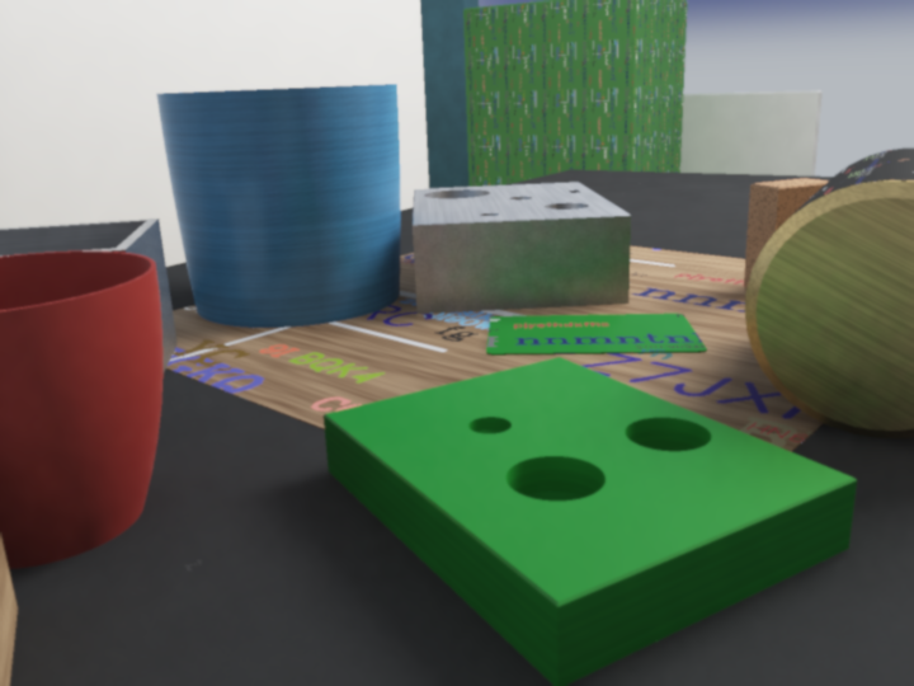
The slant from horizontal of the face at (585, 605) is 90 degrees.
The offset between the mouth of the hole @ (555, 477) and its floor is 0.9 centimeters.
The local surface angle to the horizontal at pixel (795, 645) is 0 degrees.
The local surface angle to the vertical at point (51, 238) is 0 degrees.
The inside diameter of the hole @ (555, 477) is 2.2 centimeters.
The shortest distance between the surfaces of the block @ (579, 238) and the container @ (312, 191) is 0.6 centimeters.
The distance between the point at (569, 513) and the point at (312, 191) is 22.9 centimeters.
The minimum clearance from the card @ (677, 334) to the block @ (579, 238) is 1.3 centimeters.
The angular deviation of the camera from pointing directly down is 73 degrees.
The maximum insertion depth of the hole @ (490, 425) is 0.4 centimeters.
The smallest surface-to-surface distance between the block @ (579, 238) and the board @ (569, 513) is 12.3 centimeters.
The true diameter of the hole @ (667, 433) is 2.1 centimeters.
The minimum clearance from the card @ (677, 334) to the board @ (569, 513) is 5.4 centimeters.
